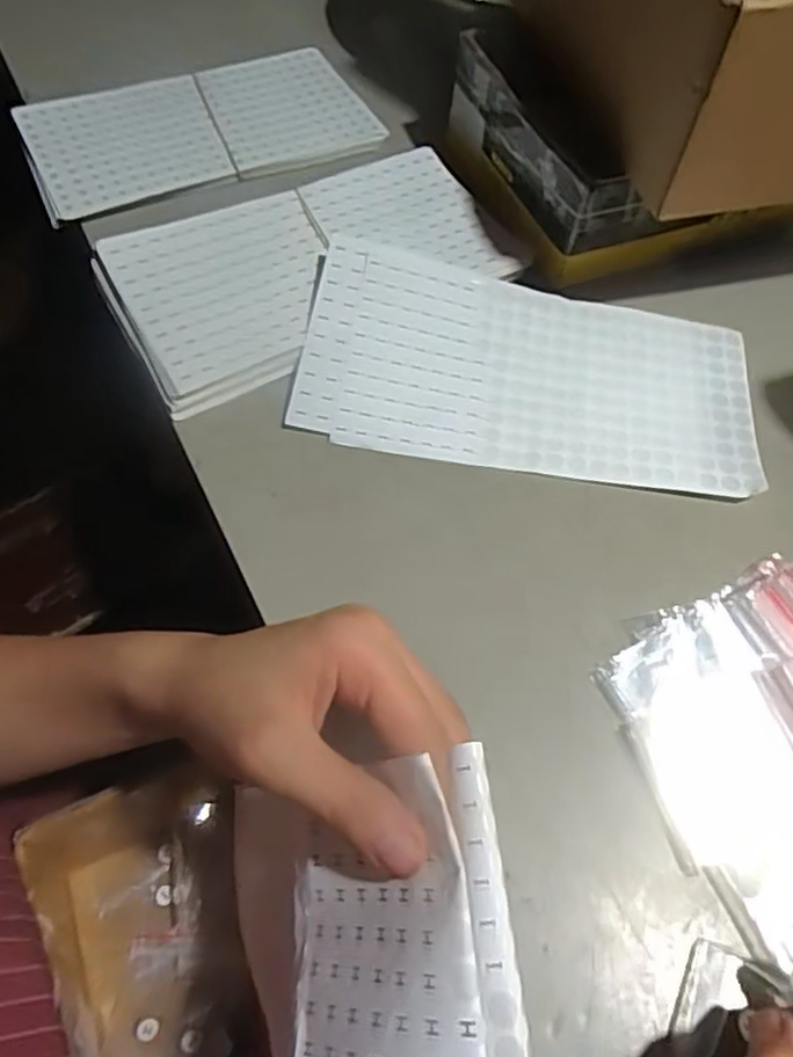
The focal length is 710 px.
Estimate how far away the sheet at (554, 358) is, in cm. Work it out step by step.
Edges: (303, 343), (756, 434)
Physical size ≈ 26.0 cm
Size in the image = √((756 - 303)² + (434 - 343)²) = 462 px
Distance from the camera = focal length × physical size / size in the image = 710 × 26.0 / 462 = 40.0 cm
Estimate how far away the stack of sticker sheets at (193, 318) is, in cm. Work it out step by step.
Edges: (126, 334), (323, 248)
Physical size ≈ 12.7 cm
Size in the image = √((323 - 126)² + (334 - 248)²) = 215 px
Distance from the camera = focal length × physical size / size in the image = 710 × 12.7 / 215 = 41.9 cm
